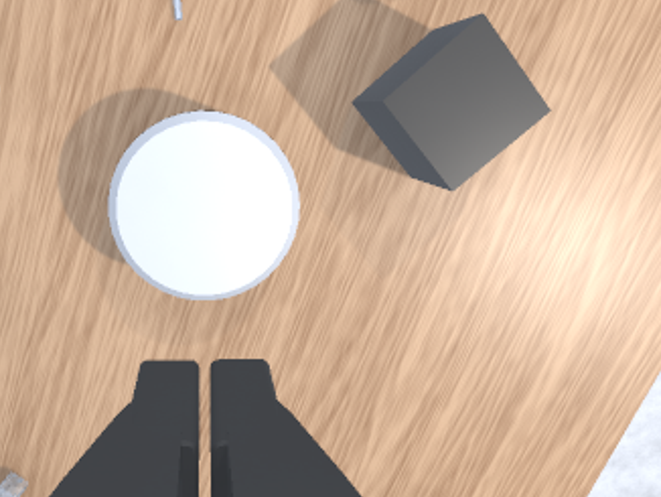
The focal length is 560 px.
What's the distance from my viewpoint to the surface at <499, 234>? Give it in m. 0.312 m
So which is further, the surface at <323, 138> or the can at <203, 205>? the surface at <323, 138>
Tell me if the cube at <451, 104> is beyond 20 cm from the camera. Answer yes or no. yes
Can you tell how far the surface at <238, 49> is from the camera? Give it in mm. 259 mm
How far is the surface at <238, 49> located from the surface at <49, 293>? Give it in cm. 15.2 cm
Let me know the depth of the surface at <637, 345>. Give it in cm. 34.6 cm
